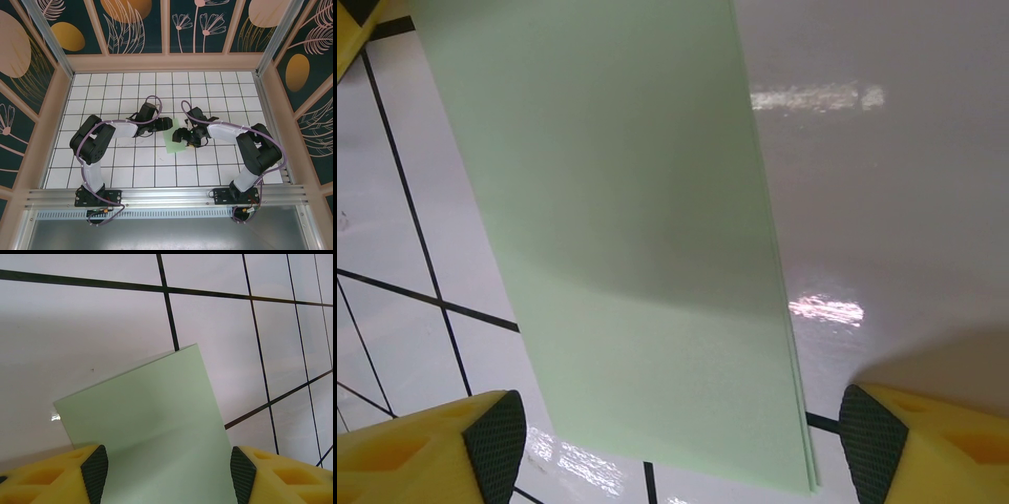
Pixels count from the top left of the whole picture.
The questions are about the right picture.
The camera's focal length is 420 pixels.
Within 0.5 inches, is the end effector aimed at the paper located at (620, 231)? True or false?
False.
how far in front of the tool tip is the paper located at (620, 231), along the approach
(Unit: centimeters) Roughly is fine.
3 centimeters along the approach axis.
